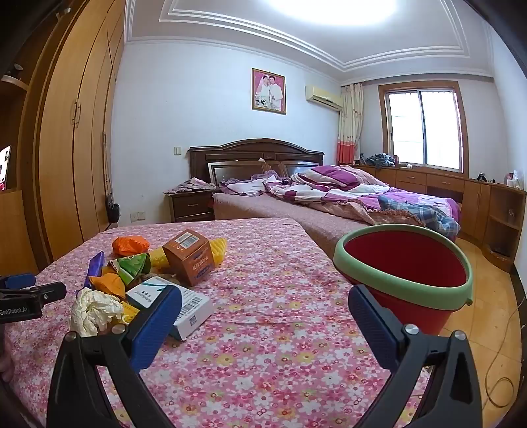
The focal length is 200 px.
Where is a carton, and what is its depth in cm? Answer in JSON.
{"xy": [189, 254], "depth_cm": 21.7}
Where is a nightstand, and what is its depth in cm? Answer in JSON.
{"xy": [187, 205], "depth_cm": 186.5}
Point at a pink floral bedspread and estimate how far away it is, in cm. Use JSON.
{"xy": [282, 354], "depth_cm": 13.4}
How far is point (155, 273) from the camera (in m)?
0.256
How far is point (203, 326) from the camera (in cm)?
16.6
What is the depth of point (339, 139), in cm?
327.2
